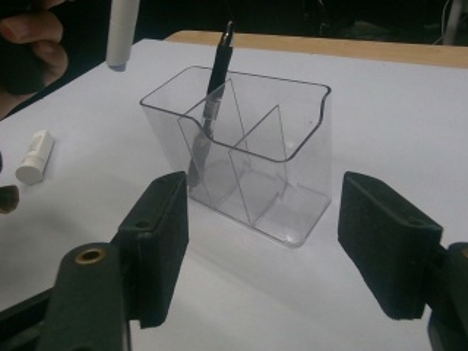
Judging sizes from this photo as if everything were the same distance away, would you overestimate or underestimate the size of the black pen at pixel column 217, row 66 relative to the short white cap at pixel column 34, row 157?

overestimate

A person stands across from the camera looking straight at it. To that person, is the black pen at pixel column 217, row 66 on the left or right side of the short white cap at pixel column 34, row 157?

left

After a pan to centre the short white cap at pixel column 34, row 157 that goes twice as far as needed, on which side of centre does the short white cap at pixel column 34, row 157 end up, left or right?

right

